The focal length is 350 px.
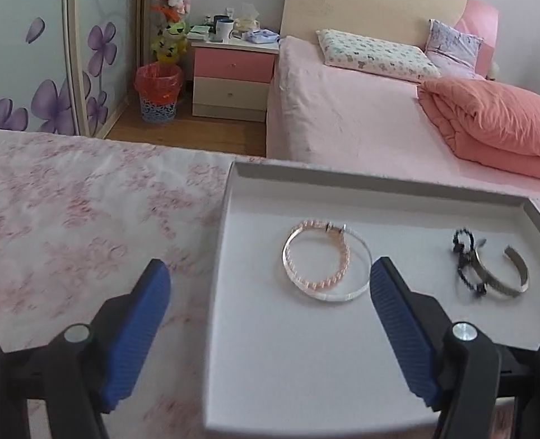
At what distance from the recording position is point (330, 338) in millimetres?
209

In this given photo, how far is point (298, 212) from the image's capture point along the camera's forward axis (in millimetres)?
289

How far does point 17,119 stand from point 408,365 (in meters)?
1.263

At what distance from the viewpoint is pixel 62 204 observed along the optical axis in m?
0.258

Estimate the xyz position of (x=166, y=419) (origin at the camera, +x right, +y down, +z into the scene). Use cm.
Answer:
(-5.5, 10.9, 15.6)

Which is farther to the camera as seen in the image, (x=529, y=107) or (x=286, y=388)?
(x=529, y=107)

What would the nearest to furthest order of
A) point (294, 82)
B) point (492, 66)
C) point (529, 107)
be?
point (529, 107) → point (294, 82) → point (492, 66)

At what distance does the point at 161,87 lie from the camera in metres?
1.661

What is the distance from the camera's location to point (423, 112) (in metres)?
1.320

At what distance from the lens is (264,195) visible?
290mm

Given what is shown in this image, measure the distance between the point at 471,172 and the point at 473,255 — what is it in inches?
36.77

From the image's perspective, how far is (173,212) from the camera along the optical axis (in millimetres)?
275

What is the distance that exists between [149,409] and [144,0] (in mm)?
2184

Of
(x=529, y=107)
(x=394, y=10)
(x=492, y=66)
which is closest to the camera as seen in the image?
(x=529, y=107)

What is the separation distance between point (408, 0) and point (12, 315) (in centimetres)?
227.6

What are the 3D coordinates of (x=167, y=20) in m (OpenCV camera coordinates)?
(-0.591, -1.116, 1.662)

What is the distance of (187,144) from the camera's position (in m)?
1.686

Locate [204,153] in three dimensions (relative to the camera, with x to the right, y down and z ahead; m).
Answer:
(-0.068, -0.066, 0.344)

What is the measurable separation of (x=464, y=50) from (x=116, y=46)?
208.5 centimetres

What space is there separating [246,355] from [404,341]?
13.1 cm

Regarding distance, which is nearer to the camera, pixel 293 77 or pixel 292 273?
pixel 292 273

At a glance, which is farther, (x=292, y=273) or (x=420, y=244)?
(x=420, y=244)

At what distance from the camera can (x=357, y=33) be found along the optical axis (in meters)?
1.812
